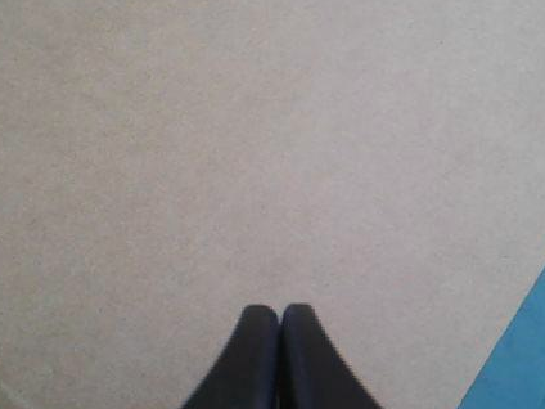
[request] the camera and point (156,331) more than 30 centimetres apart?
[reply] Nope
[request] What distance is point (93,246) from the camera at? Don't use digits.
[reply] Twenty-two centimetres
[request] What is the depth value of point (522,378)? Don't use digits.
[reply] Twenty centimetres
